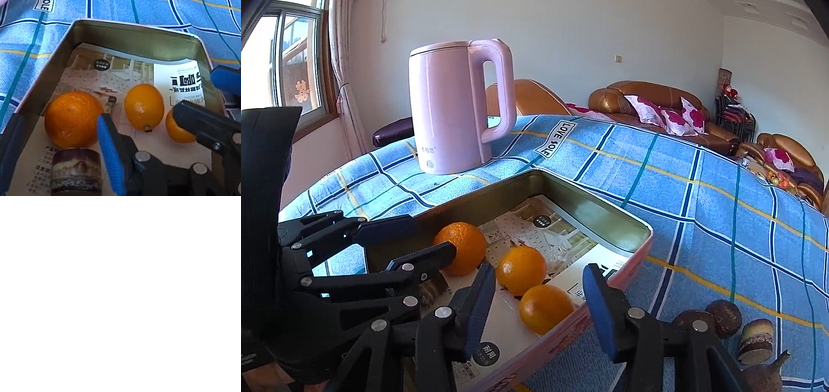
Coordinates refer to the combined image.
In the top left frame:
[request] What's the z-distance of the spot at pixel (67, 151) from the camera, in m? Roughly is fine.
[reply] 0.12
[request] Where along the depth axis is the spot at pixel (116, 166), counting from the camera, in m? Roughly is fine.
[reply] 0.08
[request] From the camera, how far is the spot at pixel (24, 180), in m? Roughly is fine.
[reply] 0.13
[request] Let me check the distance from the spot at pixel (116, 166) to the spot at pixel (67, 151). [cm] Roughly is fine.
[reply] 4
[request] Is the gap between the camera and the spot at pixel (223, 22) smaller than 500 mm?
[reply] yep
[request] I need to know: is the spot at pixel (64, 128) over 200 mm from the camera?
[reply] nope
